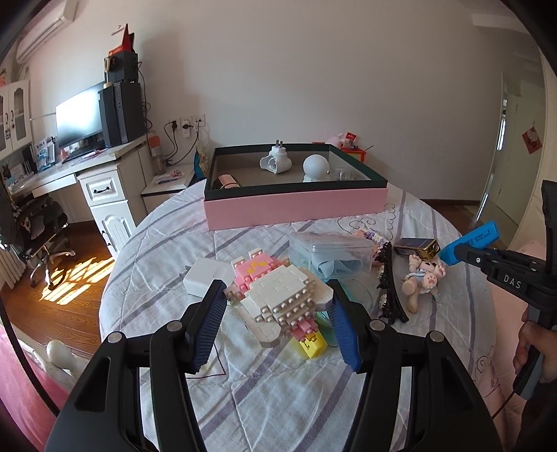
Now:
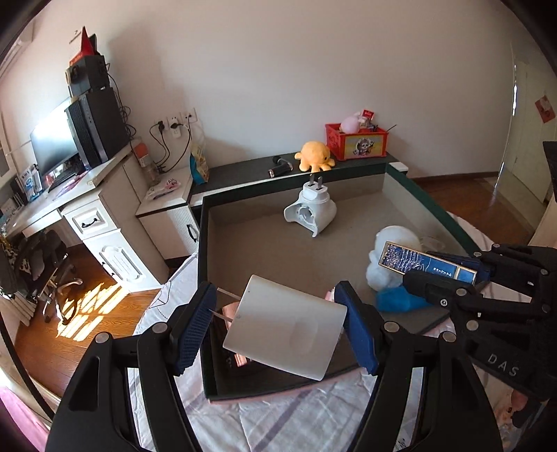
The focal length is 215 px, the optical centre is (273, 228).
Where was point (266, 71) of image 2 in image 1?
[268, 91]
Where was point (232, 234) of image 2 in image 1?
[227, 172]
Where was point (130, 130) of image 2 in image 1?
[147, 124]
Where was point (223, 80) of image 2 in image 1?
[232, 94]
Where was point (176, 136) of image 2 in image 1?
[185, 135]
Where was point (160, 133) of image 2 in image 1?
[172, 131]
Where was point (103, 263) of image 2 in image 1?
[103, 232]
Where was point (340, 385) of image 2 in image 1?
[277, 224]
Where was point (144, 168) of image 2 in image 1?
[154, 158]
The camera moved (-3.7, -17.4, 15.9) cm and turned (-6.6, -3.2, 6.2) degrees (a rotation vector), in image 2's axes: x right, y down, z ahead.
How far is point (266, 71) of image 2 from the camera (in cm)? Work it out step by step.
Match in image 1: (268, 91)
Lens distortion: too large to triangulate
Depth by eye: about 92.7 cm
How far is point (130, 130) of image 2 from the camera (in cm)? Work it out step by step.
Match in image 1: (147, 124)
Lens distortion: too large to triangulate
Depth by eye: about 95.9 cm
